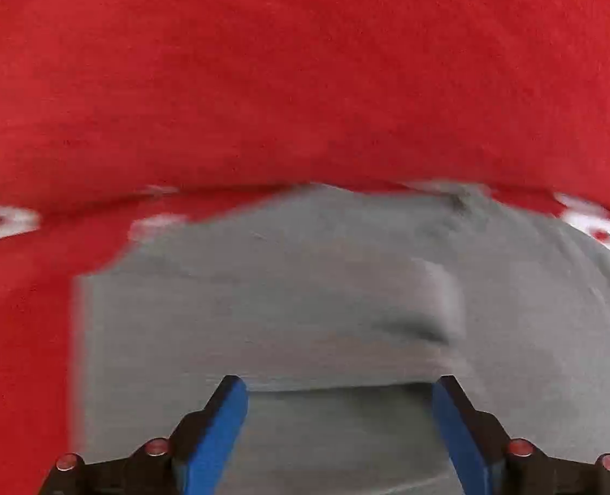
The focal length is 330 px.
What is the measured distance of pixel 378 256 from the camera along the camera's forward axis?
0.749 ft

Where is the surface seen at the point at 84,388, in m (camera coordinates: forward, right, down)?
(0.168, -0.146, 0.084)

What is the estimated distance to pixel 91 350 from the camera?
18.0 centimetres

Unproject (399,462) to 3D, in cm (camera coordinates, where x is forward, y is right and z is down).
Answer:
(14.9, 5.0, 11.6)

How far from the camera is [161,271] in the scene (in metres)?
0.214

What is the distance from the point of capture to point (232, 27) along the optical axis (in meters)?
0.169

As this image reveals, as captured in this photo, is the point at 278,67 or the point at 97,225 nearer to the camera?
the point at 278,67

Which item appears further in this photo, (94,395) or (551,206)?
(551,206)

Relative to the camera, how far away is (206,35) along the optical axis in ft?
0.558

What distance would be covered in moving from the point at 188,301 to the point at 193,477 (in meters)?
0.149

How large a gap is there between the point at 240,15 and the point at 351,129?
0.117 meters

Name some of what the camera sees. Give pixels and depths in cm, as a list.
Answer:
- sweater (336, 276): 21.4 cm
- red cloth (336, 59): 18.9 cm
- folded sleeve (422, 308): 19.9 cm

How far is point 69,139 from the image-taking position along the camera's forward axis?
203mm

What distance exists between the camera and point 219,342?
7.48 inches

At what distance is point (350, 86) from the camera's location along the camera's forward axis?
0.205m

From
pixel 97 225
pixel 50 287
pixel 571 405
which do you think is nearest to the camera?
pixel 571 405

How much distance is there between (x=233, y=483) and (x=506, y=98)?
31.1 cm

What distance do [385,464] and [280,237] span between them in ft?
0.536
